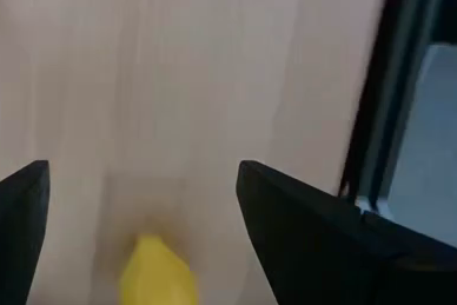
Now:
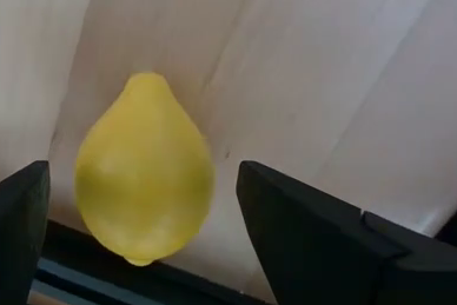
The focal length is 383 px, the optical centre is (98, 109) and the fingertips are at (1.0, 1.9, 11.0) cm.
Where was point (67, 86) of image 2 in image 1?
[96, 244]
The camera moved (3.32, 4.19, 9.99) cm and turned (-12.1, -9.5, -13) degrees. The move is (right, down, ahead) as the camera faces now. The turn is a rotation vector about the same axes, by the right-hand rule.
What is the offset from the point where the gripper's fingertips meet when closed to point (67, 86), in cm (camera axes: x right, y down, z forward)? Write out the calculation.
Match in image 1: (96, 244)
Lens distortion: small
Corrected for the turn = (96, 244) rotated by (12.1, 9.5, 13) degrees = (138, 163)
Shift in y = 163 - 86 = 77 px
Pixels from centre = 163 - 109 = 54 px
Depth = (focal length * move down - pixels from centre * move ahead) / shift = (383 * 4.19 - 54 * 9.99) / 77 = (1604.77 - 539.46) / 77 = 1065.31 / 77 = 13.8 cm
Right of the camera = (x - centre x) * depth / focal length = (67 - 98) * 13.8 / 383 = -1.1 cm
Down from the camera = (y - centre y) * depth / focal length = (86 - 109) * 13.8 / 383 = -0.8 cm
Offset = (right, down, depth) - fingertips = (-1.1, -0.8, 13.8) - (1.0, 1.9, 11.0) = (-2.1, -2.7, 2.8) cm
Would closing now pinch that exact spot? no
